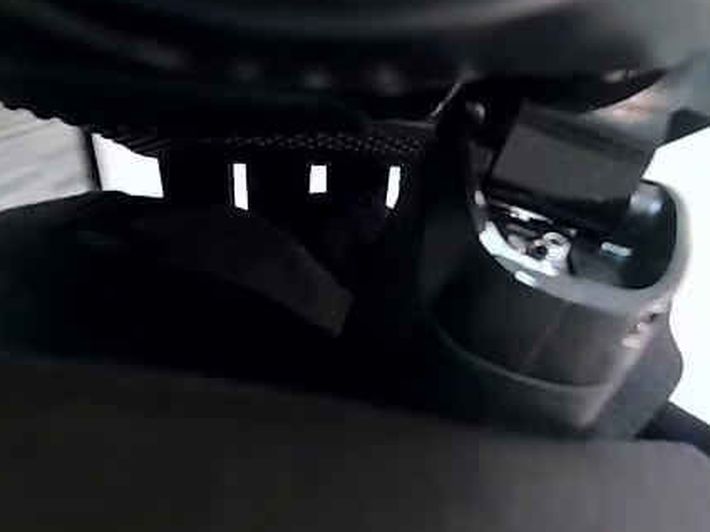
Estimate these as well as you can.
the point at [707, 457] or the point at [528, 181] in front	The point at [528, 181].
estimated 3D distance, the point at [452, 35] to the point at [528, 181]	28 mm.
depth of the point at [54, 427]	55 mm.
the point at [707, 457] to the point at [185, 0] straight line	106 mm.
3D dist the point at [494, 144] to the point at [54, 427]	65 mm.
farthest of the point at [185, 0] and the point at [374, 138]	The point at [374, 138].
